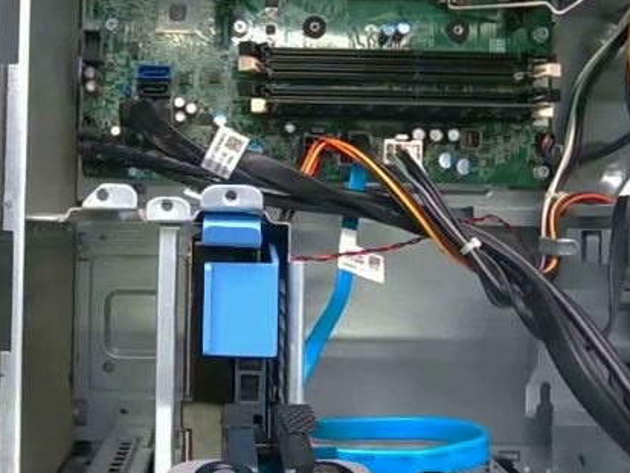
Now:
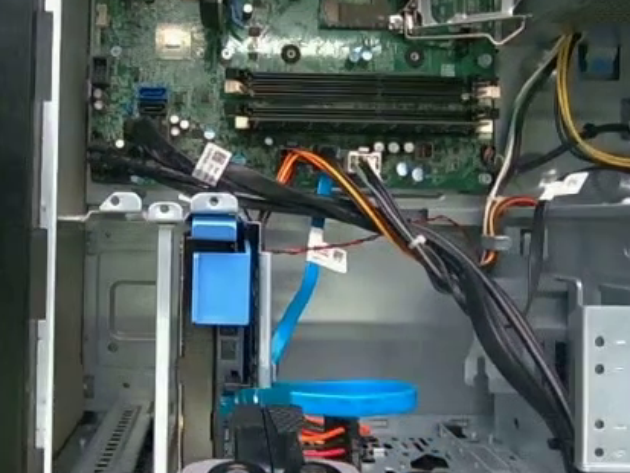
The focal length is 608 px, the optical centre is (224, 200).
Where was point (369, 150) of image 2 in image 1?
[408, 138]
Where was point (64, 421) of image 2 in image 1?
[49, 456]
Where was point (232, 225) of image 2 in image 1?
[255, 226]
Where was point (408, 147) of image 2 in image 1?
[452, 134]
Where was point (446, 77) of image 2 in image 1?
[495, 53]
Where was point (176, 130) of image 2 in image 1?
[181, 115]
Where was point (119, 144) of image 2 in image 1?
[115, 131]
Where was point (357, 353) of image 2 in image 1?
[391, 374]
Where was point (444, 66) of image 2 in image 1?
[493, 41]
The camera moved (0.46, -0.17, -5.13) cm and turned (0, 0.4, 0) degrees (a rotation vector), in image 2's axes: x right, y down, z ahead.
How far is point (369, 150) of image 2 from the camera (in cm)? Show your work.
Match in image 1: (408, 138)
Lens distortion: small
Without the rotation = (408, 138) rotated by (0, -0.4, 0) degrees = (403, 138)
Parallax in x = 403 − 369 = 34 px
Pixels from centre = 403 − 224 = 179 px
Depth = (focal length × move right − pixels from centre × move ahead) ÷ parallax = (608 × 0.46 − 179 × (-5.13)) ÷ 34 = (279.68 − (-918.27)) ÷ 34 = 1197.95 ÷ 34 = 35.2 cm
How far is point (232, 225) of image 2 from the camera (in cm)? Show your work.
Match in image 1: (255, 226)
Lens distortion: small
Without the rotation = (255, 226) rotated by (0, -0.4, 0) degrees = (251, 226)
Parallax in x = 251 − 232 = 19 px
Pixels from centre = 251 − 224 = 27 px
Depth = (focal length × move right − pixels from centre × move ahead) ÷ parallax = (608 × 0.46 − 27 × (-5.13)) ÷ 19 = (279.68 − (-138.51)) ÷ 19 = 418.19 ÷ 19 = 22.0 cm
